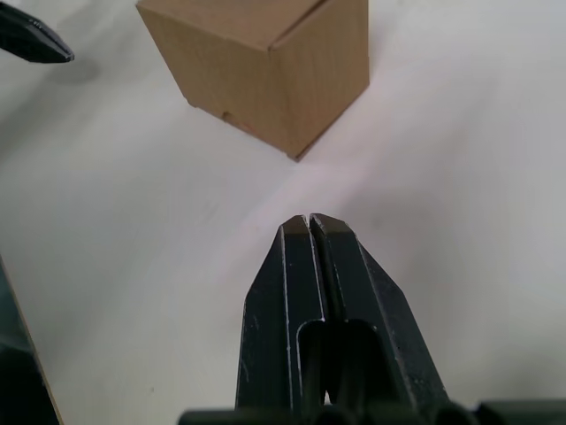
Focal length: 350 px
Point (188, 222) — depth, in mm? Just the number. 183
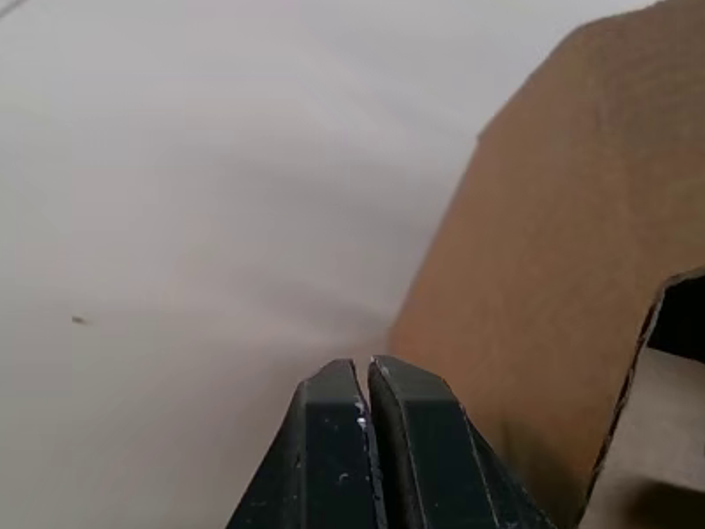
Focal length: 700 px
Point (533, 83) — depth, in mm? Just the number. 117
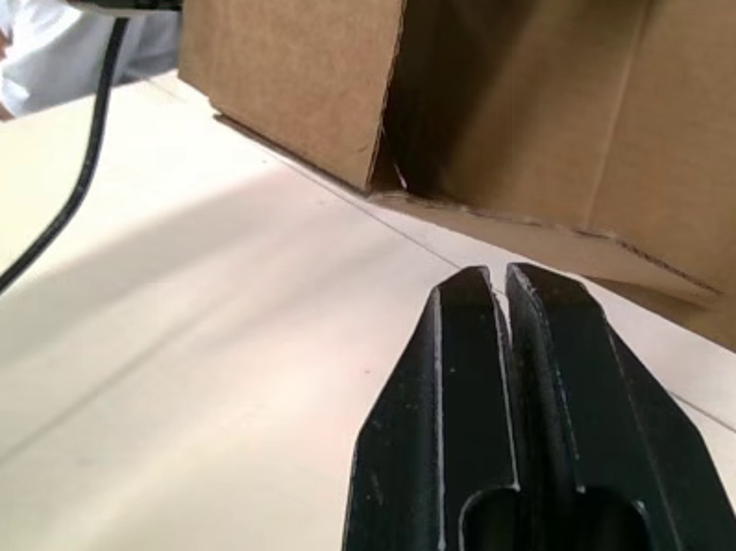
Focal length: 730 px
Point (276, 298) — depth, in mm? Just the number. 379
